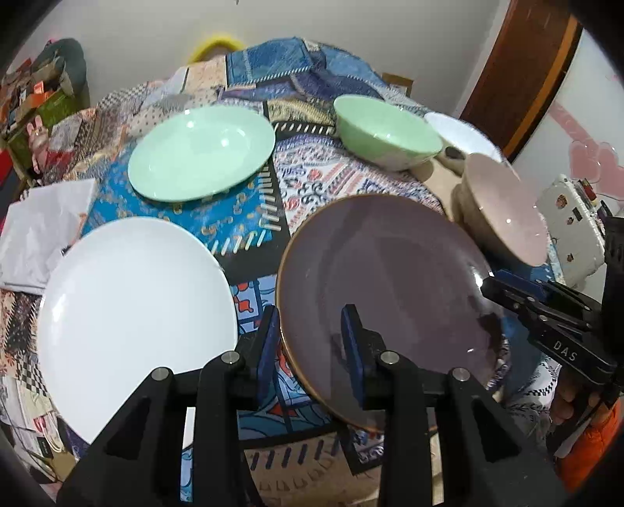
Operator: Check whether the point at (437, 64) lies at a greater depth than the white plate seen at (132, 312).
Robot: yes
Operator: Can you tell me whether the point at (120, 201) or the dark purple plate seen at (382, 288) is closer to the camera?
Robot: dark purple plate seen at (382, 288)
Operator: If you measured straight from the point at (406, 341) to the dark purple plate seen at (382, 288) with a ruler, what would you get? Give it in millimeters. Digits only.
Robot: 41
Operator: How far off is the point at (165, 222) from whoever took this picture? Give it in millimeters. Digits only.
Robot: 173
Operator: How far is the point at (474, 383) from where the picture was taken? Give it in millimeters. Digits only.
Robot: 57
Operator: Depth estimate for the point at (406, 341), please. Give it in millimeters. Digits only.
Robot: 138
Operator: Not the pixel distance, the real one: how far is the white plate seen at (132, 312) from the point at (120, 201)? Give it in millimeters. Digits only.
Robot: 131
Operator: is the point at (355, 339) further away than 43 mm from cam
Robot: yes
